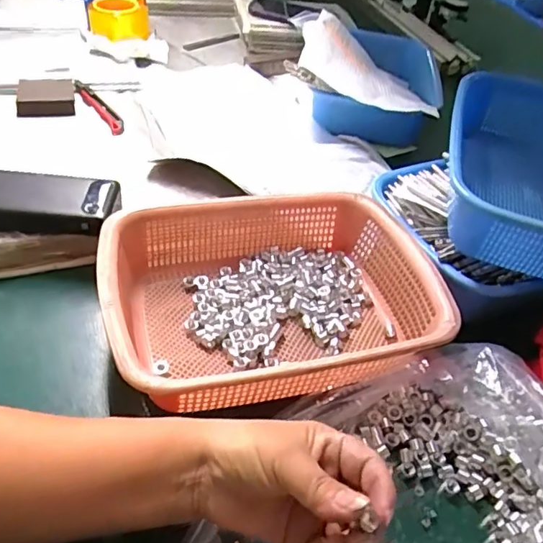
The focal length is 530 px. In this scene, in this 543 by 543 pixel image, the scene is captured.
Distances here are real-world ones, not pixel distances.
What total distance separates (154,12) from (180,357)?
2.748 feet

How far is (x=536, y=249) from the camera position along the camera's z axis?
46.4cm

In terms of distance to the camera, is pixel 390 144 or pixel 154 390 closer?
pixel 154 390

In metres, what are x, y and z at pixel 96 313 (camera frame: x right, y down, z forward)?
(-0.167, 0.040, 0.500)

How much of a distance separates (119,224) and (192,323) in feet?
0.373

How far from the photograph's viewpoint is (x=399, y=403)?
455 mm

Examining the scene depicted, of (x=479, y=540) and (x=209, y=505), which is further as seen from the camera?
(x=479, y=540)

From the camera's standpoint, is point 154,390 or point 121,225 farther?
point 121,225

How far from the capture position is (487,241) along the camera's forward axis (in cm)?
47.3

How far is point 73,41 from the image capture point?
2.990 feet

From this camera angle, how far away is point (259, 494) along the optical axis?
12.67 inches

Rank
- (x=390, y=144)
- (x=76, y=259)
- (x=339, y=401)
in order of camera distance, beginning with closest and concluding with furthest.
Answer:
(x=339, y=401) → (x=76, y=259) → (x=390, y=144)

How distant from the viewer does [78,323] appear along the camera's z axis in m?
0.493

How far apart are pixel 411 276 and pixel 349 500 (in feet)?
0.890

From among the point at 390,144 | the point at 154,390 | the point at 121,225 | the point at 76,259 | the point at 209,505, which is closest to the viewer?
the point at 209,505

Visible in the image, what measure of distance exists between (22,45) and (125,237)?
0.600m

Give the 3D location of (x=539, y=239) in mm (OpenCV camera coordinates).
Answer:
(232, -27, 454)

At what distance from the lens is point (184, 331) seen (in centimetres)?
49.2

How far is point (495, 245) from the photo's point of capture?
47.5 cm

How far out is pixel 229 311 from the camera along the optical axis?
0.504m

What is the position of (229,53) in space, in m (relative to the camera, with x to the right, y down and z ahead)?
(-0.081, -0.414, 1.000)

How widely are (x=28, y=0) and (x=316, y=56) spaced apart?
626 millimetres

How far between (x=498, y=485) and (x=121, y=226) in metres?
0.388
